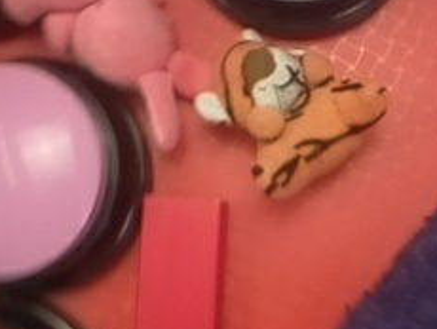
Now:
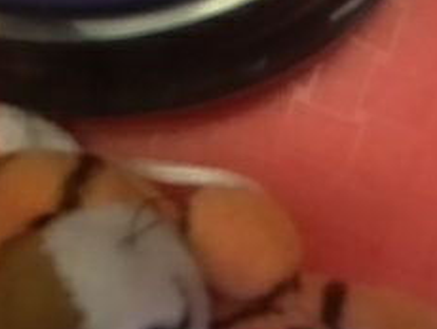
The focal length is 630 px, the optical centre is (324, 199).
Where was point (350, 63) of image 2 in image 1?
[361, 30]
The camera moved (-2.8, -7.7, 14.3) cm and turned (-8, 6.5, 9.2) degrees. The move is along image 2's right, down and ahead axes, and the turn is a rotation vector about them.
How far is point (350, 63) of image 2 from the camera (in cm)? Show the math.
Match in image 1: (361, 30)
Lens distortion: small
Without the rotation = (361, 30) rotated by (8, -6.5, -9.2) degrees = (253, -67)
Shift in y = -67 − 63 = -130 px
Pixels from centre = -67 − 199 = -266 px
Depth = (focal length × move down − pixels from centre × move ahead) ÷ shift = (630 × (-7.7) − (-266) × 14.3) ÷ (-130) = (-4851 − (-3803.8)) ÷ (-130) = -1047.2 ÷ (-130) = 8.1 cm
